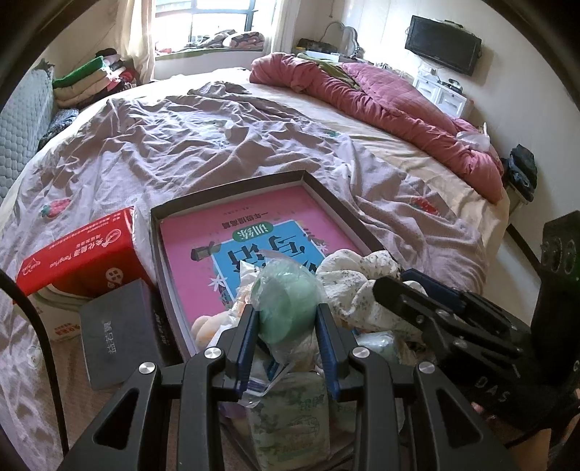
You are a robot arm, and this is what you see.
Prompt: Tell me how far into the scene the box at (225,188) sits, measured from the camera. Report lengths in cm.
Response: 27.0 centimetres

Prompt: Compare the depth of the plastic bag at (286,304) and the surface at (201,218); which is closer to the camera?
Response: the plastic bag at (286,304)

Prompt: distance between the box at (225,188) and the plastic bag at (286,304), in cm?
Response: 21.5 centimetres

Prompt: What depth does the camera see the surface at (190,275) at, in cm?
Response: 21.2 centimetres

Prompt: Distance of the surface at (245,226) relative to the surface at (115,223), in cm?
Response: 15.1 centimetres

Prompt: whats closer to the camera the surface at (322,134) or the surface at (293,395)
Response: the surface at (293,395)

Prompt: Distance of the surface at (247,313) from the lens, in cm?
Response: 10.4 centimetres

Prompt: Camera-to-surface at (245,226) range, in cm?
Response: 26.4 centimetres

